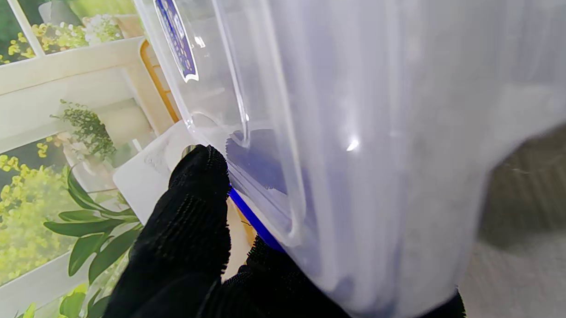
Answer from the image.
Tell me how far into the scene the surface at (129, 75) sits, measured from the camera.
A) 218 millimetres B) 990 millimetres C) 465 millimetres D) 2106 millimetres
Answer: C
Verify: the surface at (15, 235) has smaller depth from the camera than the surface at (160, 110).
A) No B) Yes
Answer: B
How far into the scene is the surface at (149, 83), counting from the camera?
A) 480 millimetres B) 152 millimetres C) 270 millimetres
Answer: A
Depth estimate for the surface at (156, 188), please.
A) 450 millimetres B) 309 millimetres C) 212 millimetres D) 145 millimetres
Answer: A
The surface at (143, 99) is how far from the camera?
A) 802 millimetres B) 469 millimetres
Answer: B
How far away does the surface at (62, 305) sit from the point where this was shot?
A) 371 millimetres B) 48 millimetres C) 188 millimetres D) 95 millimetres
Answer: A
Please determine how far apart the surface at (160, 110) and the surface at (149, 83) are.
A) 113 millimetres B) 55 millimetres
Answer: B
